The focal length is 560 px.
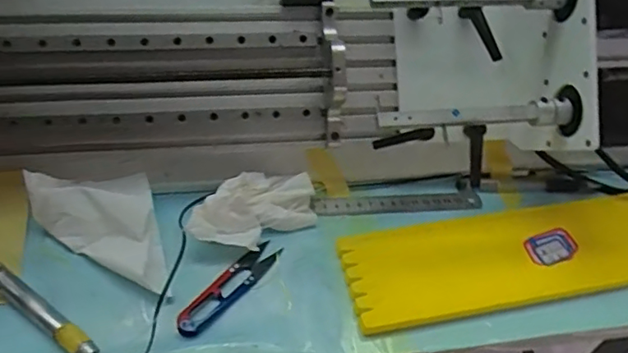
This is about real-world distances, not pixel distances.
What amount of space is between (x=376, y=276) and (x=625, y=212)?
24.5 centimetres

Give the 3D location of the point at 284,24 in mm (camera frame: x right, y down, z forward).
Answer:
(-25, -129, 475)

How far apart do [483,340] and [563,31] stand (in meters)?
0.238

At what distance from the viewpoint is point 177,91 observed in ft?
1.470

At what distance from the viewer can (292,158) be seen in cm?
48.4

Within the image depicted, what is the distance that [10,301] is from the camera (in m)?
0.399

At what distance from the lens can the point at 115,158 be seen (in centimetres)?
46.0

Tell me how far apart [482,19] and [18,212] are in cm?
40.5

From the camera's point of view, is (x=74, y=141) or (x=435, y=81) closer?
(x=74, y=141)

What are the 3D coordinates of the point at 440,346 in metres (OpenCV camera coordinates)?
(0.093, 0.126, 0.413)

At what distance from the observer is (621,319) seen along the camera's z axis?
0.438 metres

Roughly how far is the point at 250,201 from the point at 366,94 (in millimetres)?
135

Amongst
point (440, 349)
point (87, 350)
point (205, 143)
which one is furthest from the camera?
point (205, 143)

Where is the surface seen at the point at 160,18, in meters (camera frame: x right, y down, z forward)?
(-0.124, -0.128, 0.454)

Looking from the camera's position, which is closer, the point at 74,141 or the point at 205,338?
the point at 205,338

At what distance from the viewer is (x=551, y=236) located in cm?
47.1

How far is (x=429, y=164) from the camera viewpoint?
0.511 meters

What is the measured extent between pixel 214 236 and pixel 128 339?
9.6cm

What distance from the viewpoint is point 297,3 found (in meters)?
0.489

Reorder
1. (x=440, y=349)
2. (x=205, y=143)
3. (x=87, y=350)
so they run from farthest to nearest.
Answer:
1. (x=205, y=143)
2. (x=440, y=349)
3. (x=87, y=350)

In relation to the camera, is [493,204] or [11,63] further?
[493,204]

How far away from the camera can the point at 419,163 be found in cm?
51.1

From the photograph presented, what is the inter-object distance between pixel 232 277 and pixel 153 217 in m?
0.082
